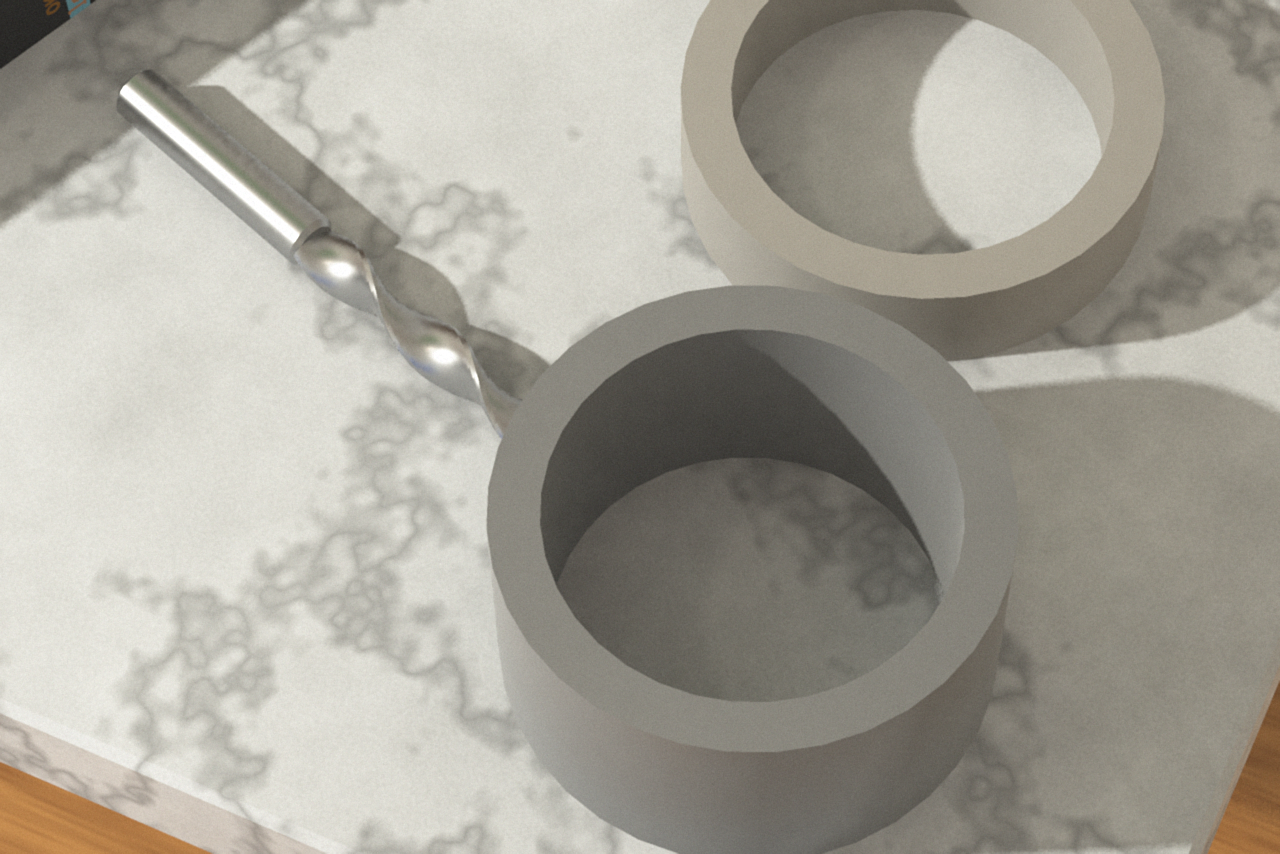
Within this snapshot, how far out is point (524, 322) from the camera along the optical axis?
2.453ft

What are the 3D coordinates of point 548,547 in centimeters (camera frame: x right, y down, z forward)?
(-1.7, 2.2, 69.7)

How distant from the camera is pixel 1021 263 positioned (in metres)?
0.72

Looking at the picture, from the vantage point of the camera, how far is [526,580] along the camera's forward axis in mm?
665

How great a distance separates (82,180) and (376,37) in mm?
69

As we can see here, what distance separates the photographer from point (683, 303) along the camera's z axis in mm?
693

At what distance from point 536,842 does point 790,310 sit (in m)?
0.11

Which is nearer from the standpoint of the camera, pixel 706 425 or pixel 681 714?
pixel 681 714

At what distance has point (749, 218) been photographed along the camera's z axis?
731 millimetres

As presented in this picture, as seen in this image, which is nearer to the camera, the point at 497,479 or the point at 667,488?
the point at 497,479

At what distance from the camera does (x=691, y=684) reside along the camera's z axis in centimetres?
70.7

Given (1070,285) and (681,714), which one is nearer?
(681,714)

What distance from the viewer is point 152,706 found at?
70.6 centimetres

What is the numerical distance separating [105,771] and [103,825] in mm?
667

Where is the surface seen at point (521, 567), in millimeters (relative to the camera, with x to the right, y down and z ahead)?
(-21, 25, 666)

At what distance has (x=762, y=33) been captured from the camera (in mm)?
764

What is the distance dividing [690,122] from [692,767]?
0.484 feet

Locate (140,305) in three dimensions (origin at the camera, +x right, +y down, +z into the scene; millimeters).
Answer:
(-100, -24, 751)

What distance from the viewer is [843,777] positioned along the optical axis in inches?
26.10

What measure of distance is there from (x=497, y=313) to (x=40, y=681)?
0.12m

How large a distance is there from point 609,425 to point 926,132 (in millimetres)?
112
